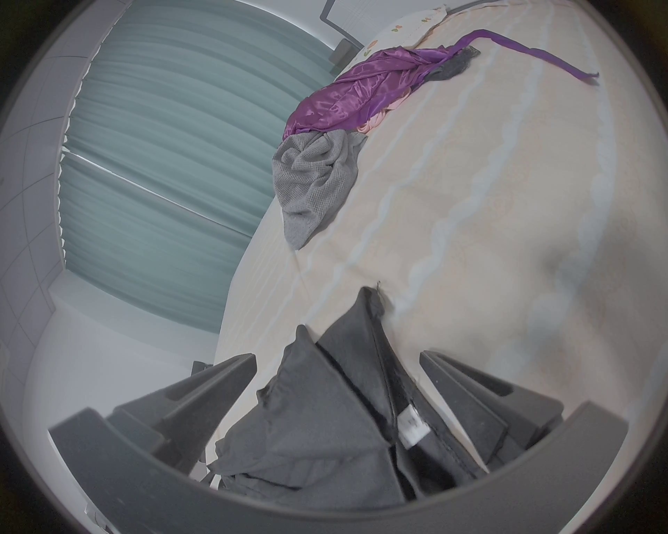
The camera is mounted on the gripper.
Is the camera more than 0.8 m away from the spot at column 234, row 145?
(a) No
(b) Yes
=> (b)
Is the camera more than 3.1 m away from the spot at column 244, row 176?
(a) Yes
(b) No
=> (b)
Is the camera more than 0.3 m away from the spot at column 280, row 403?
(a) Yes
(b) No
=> (b)
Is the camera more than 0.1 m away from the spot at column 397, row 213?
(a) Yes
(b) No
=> (a)
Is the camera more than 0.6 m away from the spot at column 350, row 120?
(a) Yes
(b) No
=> (b)
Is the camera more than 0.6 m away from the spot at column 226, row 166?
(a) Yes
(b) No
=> (a)
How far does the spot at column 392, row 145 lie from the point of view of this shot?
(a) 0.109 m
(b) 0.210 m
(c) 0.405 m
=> (b)
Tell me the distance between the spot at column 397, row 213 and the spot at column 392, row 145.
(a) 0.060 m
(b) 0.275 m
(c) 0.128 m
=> (c)
